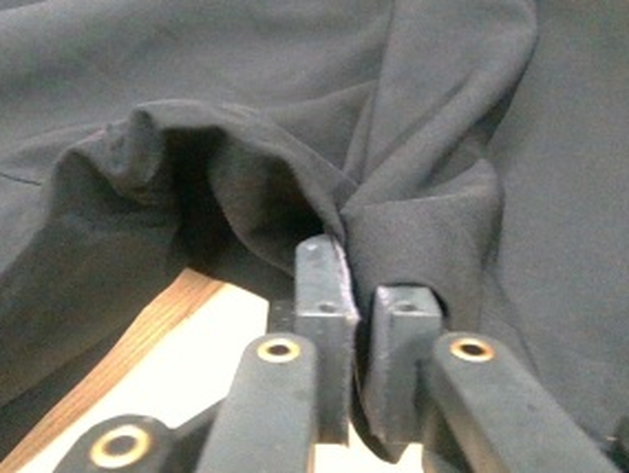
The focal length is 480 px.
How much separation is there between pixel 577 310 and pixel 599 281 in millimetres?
15

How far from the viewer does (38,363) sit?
107mm

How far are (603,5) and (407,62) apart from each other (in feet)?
0.332

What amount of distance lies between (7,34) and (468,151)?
0.572 feet

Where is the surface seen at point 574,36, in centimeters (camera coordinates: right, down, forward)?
(11.0, -8.5, 20.8)

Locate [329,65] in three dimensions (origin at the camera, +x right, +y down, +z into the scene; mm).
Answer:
(6, -69, 194)

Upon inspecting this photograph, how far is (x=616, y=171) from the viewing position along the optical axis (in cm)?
18.0

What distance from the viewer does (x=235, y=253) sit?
140mm

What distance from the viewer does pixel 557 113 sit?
19.0 centimetres

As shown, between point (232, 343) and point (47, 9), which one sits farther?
point (47, 9)

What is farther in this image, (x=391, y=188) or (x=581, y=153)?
(x=581, y=153)

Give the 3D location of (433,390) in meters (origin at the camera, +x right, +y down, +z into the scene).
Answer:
(0.018, 0.023, 0.072)

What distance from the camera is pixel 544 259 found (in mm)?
161

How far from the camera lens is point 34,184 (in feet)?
0.508

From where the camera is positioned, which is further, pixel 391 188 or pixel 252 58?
pixel 252 58

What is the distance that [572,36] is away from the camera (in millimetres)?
208

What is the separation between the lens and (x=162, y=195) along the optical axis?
12.1 cm

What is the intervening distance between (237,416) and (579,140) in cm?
17.7

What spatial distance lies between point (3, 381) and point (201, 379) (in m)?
0.044

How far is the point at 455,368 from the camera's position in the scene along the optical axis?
0.223ft
